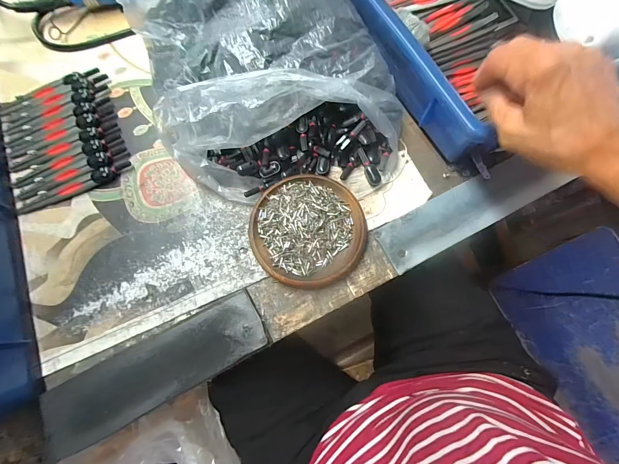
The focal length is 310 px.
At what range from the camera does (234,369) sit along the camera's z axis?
36.9cm

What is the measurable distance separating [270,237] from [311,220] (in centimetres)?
4.5

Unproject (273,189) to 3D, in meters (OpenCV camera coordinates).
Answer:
(-0.038, -0.045, 0.325)

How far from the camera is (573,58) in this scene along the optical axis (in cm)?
18.7

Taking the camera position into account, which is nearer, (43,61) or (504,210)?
(504,210)

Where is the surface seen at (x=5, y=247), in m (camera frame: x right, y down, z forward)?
(-0.300, 0.015, 0.306)

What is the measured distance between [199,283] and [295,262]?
0.331ft

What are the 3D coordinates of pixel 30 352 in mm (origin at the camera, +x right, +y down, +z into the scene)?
(-265, 114, 294)

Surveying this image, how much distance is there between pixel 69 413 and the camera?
10.62 inches

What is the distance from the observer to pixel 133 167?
34.9 centimetres

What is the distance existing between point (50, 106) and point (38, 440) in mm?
347

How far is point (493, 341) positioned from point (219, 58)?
433mm

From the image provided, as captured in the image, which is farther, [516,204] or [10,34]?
[10,34]

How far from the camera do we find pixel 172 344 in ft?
0.941

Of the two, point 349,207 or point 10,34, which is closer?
point 349,207

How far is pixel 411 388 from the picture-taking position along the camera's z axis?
1.092 feet

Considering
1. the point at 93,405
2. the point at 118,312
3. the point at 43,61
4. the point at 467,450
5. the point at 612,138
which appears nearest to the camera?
the point at 612,138

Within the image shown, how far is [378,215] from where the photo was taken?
0.327 meters

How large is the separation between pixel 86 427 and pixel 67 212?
213 mm

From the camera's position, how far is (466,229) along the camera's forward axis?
318mm

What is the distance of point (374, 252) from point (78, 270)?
12.02 inches

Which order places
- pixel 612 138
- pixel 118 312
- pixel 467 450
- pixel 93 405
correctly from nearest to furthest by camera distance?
pixel 612 138
pixel 467 450
pixel 93 405
pixel 118 312

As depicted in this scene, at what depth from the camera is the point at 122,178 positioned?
345 millimetres
